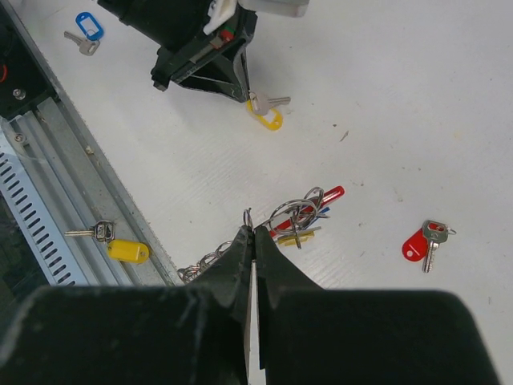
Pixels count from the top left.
(1) Would a robot that believes the yellow tag at (276, 123) is further right than the red tag at (415, 246) in this view be mistaken?
Solution: Yes
(2) If this photo were cropped to just its right half, would most of the blue tag at (86, 20) survive the crop?
Solution: No
(3) The red tag at (415, 246) is not as close as the yellow tag at (276, 123) to which side edge of the photo, right or left?
Solution: Left
(4) Does a rightward nudge carry the blue tag at (86, 20) toward the centre or away from the centre of the image?
Solution: Toward the centre
